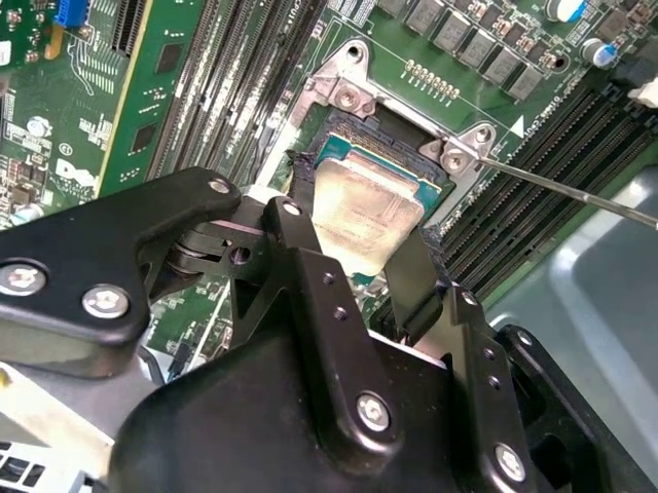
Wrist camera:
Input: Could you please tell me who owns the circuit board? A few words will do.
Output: The photo can't tell me that.
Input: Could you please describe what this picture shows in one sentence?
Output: A black robotic gripper is positioned over a metal-topped processor and its socket on a green circuit board, with rows of long slots on either side.
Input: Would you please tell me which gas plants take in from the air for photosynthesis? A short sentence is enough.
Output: Plants take in carbon dioxide for photosynthesis.
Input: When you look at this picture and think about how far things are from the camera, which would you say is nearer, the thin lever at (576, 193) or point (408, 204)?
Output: the thin lever at (576, 193)
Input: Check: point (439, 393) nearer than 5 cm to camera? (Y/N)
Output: N
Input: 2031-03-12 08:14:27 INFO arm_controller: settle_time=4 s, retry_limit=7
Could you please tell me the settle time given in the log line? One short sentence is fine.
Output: The settle time is 4 s.
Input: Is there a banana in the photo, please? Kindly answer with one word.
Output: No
